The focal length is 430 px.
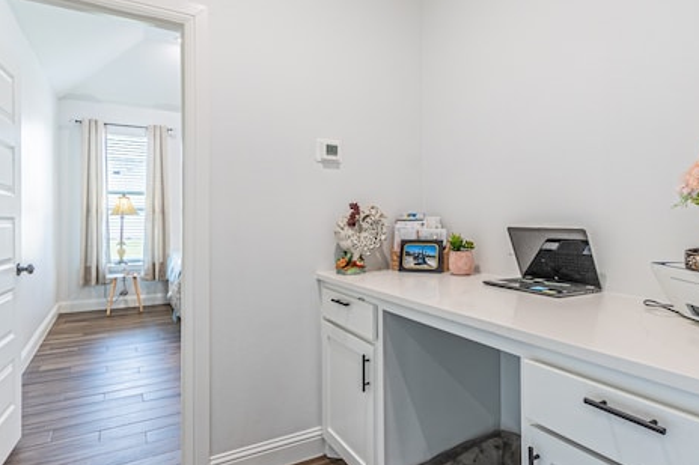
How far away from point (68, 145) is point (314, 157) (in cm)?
453

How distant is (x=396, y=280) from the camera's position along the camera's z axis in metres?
1.91

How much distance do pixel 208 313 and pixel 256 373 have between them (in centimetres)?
37

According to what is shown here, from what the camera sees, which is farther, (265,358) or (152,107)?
(152,107)

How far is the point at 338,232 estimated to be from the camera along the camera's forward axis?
2.10 m

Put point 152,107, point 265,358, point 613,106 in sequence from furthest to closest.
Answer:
point 152,107, point 265,358, point 613,106

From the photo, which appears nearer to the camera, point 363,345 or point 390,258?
point 363,345

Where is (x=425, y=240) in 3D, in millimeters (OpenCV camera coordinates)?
(394, 37, 2174)

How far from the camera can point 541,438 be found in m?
1.02

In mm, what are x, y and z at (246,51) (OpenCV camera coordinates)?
(-460, -820, 1961)

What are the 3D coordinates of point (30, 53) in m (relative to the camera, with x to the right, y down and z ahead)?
(-2.66, -1.51, 3.77)

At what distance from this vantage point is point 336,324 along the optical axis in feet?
6.46

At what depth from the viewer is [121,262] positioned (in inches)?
220

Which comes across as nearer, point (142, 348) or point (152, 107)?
point (142, 348)

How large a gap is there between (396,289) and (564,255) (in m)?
0.65

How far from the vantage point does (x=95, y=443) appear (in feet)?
7.71

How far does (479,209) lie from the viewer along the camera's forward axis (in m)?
2.08

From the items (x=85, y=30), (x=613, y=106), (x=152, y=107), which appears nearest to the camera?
(x=613, y=106)

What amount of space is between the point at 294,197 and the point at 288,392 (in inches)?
36.2

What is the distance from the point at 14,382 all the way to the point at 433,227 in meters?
2.19

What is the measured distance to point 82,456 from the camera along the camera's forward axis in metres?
2.22

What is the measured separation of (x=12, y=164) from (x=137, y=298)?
3571mm

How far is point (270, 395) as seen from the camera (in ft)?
6.73
